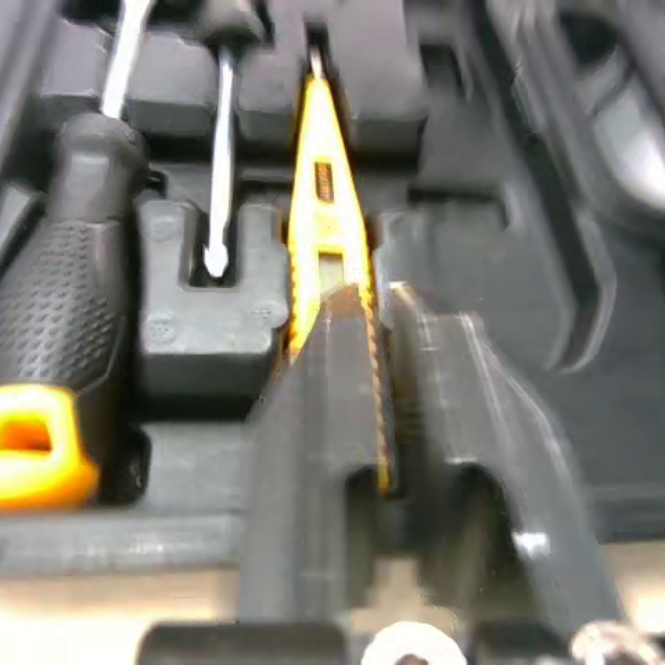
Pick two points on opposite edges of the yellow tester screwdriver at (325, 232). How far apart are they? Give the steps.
True span ≈ 1.7 cm
Endpoints: (289, 235), (365, 229)
Span in pixels = √((365 − 289)² + (235 − 229)²) = 76 px
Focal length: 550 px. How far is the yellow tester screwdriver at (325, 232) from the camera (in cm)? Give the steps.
Depth = focal length × true span ÷ span in pixels = 550 × 1.7 ÷ 76 = 12.3 cm
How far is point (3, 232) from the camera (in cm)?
10.7
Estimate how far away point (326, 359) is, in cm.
7.2
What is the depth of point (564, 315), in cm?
13.7
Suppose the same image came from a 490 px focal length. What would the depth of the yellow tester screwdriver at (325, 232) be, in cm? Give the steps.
Depth = focal length × true span ÷ span in pixels = 490 × 1.7 ÷ 76 = 11.0 cm
